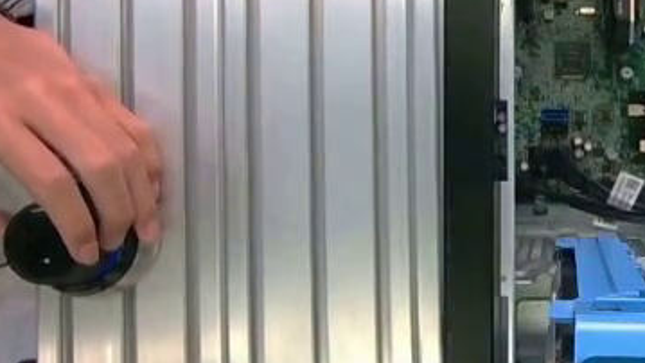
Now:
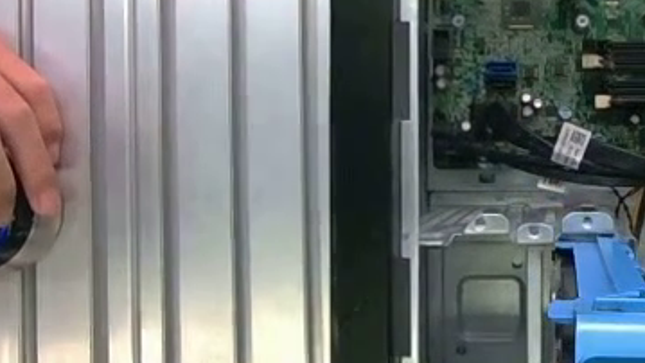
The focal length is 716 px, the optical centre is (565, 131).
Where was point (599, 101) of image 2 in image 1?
[643, 146]
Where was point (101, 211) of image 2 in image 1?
[193, 237]
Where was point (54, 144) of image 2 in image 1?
[156, 181]
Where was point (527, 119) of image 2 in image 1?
[578, 160]
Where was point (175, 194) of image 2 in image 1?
[259, 223]
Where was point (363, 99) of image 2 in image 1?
[472, 166]
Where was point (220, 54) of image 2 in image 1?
[300, 98]
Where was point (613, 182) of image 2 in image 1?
out of view
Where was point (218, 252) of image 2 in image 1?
[298, 275]
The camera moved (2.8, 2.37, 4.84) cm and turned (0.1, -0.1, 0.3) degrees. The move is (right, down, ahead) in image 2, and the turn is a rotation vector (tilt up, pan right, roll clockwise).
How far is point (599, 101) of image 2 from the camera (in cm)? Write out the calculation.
Same point in image 1: (643, 146)
Lens distortion: small
Without the rotation = (643, 146) rotated by (-0.1, 0.1, -0.3) degrees = (644, 147)
Disparity in y = 147 − 101 = 46 px
Pixels from centre = 147 − 131 = 16 px
Depth = (focal length × move down − pixels from centre × move ahead) / disparity = (716 × 2.37 − 16 × 4.84) / 46 = (1696.92 − 77.44) / 46 = 1619.48 / 46 = 35.2 cm
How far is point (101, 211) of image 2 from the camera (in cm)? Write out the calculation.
Same point in image 1: (193, 237)
Lens distortion: small
Without the rotation = (193, 237) rotated by (-0.1, 0.1, -0.3) degrees = (195, 240)
Disparity in x = 195 − 101 = 94 px
Pixels from centre = 195 − 565 = -370 px
Depth = (focal length × move right − pixels from centre × move ahead) / disparity = (716 × 2.8 − (-370) × 4.84) / 94 = (2004.8 − (-1790.8)) / 94 = 3795.6 / 94 = 40.4 cm
